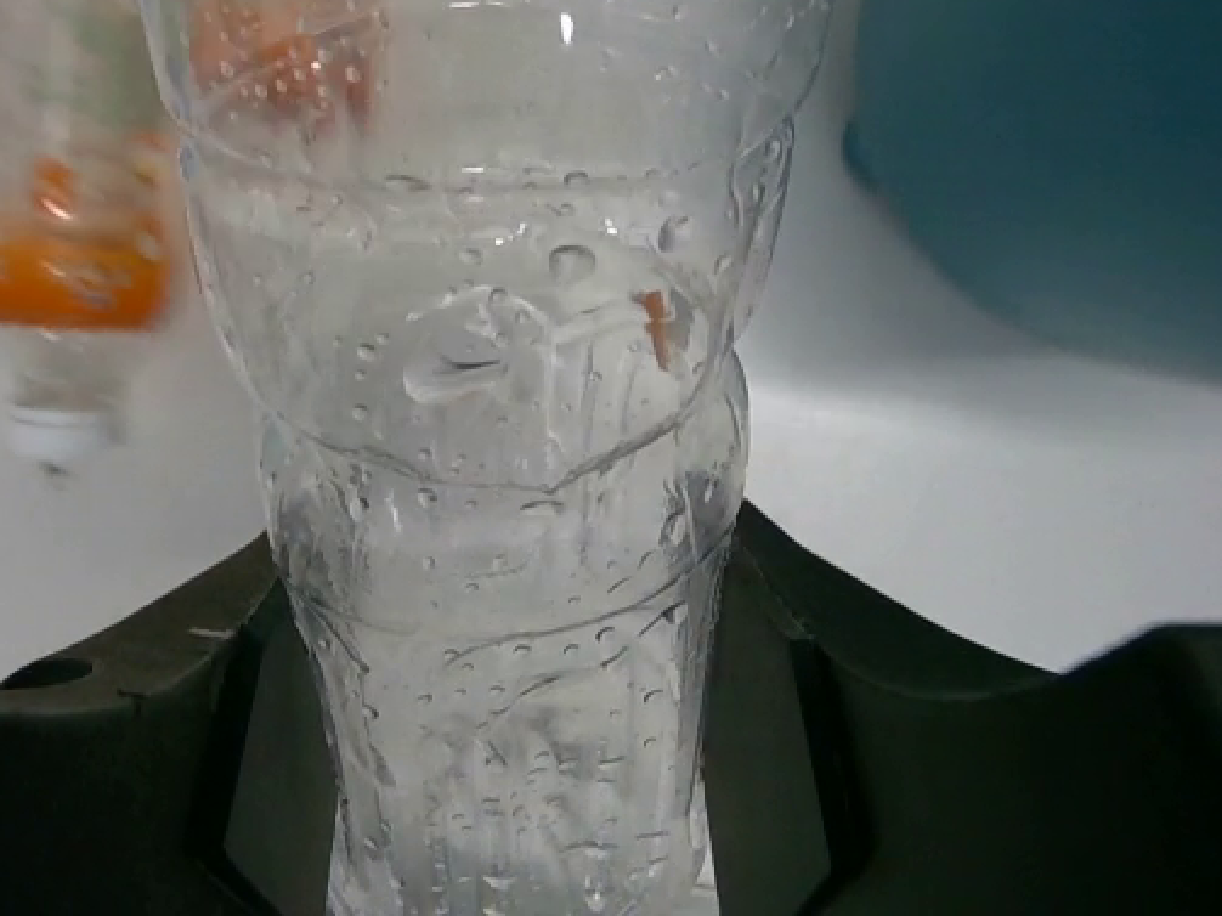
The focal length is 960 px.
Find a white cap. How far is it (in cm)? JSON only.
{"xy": [52, 440], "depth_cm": 35.6}
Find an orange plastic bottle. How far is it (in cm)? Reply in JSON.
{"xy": [69, 258], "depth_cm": 29.4}
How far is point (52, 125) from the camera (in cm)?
29.3
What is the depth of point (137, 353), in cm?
35.6
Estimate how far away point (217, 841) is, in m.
0.074
